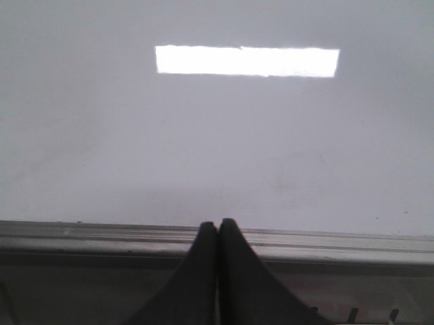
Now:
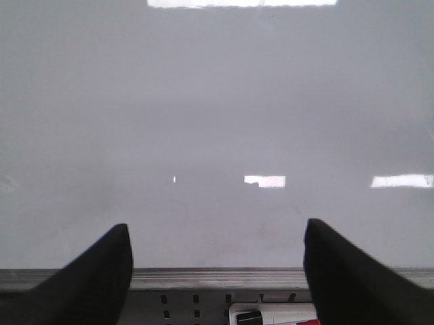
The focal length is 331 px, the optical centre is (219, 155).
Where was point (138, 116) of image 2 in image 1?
[138, 45]
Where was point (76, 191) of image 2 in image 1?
[55, 126]
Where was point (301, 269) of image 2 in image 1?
[330, 234]
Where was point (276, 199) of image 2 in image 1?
[296, 145]
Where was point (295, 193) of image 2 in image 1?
[319, 138]
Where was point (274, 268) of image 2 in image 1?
[296, 232]
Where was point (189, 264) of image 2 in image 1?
[186, 222]
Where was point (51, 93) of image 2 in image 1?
[43, 18]
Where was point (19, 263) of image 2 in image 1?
out of view
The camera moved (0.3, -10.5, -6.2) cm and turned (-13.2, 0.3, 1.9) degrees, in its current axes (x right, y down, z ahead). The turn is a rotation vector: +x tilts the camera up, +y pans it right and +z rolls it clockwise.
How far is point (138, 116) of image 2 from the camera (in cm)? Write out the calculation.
Same point in image 1: (138, 45)
Lens distortion: small
Corrected for the turn = (138, 45) rotated by (13.2, -0.3, -1.9) degrees = (122, -45)
Disparity in y = -45 - 116 = -161 px
Pixels from centre = -45 - 155 = -200 px
Depth = (focal length * move down - pixels from centre * move ahead) / disparity = (331 * (-10.5) - (-200) * (-6.2)) / (-161) = (-3475.5 - 1240) / (-161) = -4715.5 / (-161) = 29.3 cm
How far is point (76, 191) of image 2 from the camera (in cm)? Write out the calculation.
Same point in image 1: (55, 126)
Lens distortion: small
Corrected for the turn = (55, 126) rotated by (13.2, -0.3, -1.9) degrees = (43, 52)
Disparity in y = 52 - 191 = -139 px
Pixels from centre = 52 - 155 = -103 px
Depth = (focal length * move down - pixels from centre * move ahead) / disparity = (331 * (-10.5) - (-103) * (-6.2)) / (-139) = (-3475.5 - 638.6) / (-139) = -4114.1 / (-139) = 29.6 cm
